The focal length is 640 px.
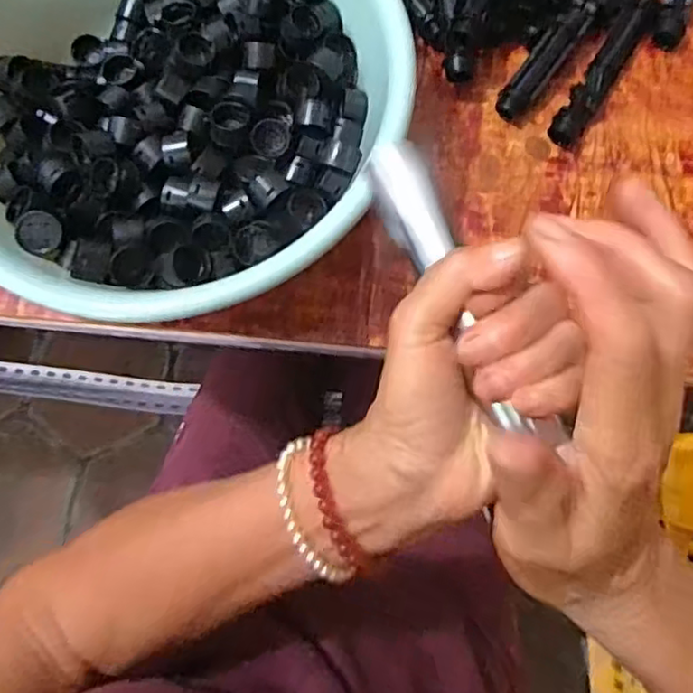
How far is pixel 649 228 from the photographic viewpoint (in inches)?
7.92

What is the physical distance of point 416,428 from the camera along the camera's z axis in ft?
0.79

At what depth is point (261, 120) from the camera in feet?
1.33

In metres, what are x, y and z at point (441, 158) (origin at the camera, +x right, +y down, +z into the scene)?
(0.071, -0.143, 0.454)

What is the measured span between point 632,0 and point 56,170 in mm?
433

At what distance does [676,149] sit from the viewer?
44.9 centimetres

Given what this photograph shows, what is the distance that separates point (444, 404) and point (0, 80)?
1.249 ft

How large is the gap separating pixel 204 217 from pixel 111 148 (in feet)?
0.25

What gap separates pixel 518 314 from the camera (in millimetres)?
237

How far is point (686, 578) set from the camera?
0.25m

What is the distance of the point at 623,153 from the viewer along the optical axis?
45.1 centimetres

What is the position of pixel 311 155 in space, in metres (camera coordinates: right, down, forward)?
(-0.023, -0.132, 0.418)

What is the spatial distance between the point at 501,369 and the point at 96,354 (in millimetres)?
992

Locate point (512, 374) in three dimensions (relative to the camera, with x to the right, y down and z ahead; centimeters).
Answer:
(6.1, 0.7, 23.4)

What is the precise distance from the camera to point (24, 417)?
1.13 meters

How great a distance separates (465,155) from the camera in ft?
1.49
